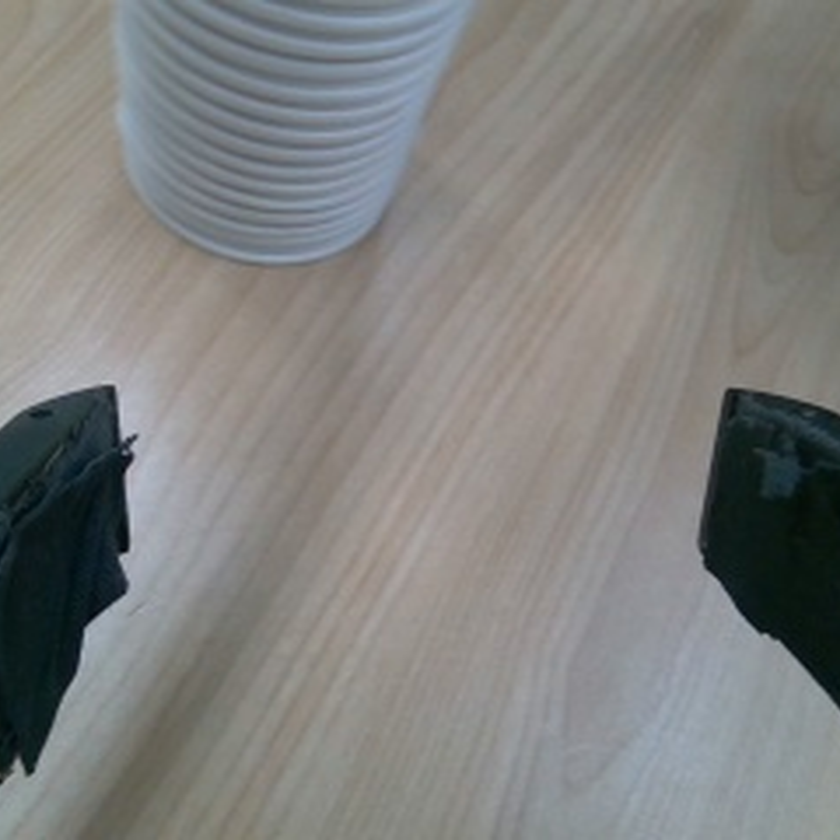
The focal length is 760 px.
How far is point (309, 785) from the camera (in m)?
0.14
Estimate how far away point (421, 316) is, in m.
0.19
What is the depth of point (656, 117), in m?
0.24
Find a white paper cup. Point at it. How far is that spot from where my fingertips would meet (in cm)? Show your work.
Where the fingertips would meet: pixel (407, 433), depth ≈ 11.2 cm
White paper cup: pixel (281, 89), depth ≈ 14.1 cm
Forward = object depth - fingertip depth = 14.1 - 11.2 = 2.9 cm
Right of the fingertips ≈ -2.1 cm
Down from the fingertips ≈ -6.4 cm
Straight-line distance = √(forward² + right² + down²) = √(2.9² + (-2.1)² + (-6.4)²) = 7.3 cm
